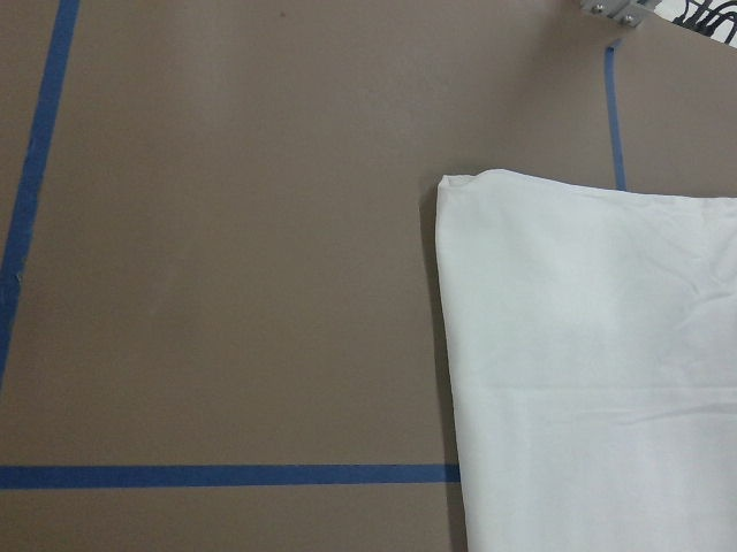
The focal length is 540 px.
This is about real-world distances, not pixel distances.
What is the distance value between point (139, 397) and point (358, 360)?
11.6 centimetres

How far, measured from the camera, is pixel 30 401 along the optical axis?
0.244m

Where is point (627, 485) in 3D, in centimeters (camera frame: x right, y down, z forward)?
(16.7, 13.4, 34.5)

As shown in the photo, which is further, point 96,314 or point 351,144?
point 351,144

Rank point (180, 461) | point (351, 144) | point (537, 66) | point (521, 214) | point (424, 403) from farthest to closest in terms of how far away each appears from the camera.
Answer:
1. point (537, 66)
2. point (521, 214)
3. point (351, 144)
4. point (424, 403)
5. point (180, 461)

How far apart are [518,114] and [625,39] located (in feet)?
0.520

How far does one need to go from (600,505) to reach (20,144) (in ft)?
1.276

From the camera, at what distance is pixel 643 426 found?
36.2cm

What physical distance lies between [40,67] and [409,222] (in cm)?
22.3

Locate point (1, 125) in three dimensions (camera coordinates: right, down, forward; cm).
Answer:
(-18.5, -7.8, 26.9)

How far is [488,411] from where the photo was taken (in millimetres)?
321

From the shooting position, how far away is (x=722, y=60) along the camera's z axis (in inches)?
20.45

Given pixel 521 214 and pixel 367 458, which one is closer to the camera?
pixel 367 458

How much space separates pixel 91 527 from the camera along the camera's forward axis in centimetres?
24.1

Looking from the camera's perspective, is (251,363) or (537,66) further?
(537,66)

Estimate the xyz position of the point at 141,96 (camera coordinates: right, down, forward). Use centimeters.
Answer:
(-12.8, -10.3, 29.9)

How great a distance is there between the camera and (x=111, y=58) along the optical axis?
0.979 feet

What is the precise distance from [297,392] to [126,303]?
0.326 ft

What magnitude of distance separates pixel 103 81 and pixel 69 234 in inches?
3.55

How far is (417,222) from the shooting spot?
1.138ft

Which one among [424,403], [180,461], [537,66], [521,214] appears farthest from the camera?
[537,66]

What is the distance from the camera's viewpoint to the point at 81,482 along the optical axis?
243 mm

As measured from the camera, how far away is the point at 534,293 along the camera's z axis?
0.357 m
